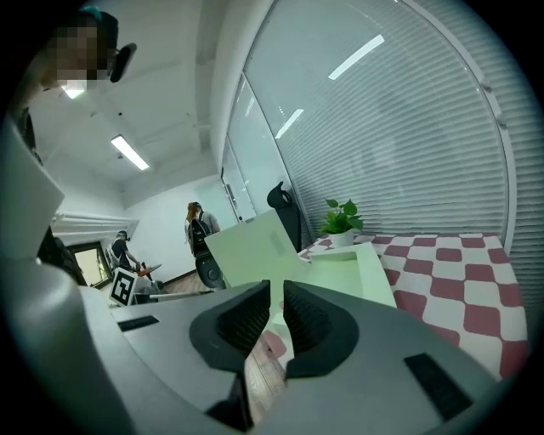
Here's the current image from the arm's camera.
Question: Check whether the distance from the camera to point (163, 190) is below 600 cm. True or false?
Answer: true

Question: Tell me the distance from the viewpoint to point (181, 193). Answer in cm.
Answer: approximately 313.4 cm

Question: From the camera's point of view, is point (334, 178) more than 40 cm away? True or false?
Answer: true

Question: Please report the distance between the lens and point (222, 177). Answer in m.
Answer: approximately 3.405 m

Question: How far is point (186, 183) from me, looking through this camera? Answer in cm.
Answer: approximately 319.0 cm

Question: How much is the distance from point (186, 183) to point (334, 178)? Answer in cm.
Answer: approximately 386.5 cm

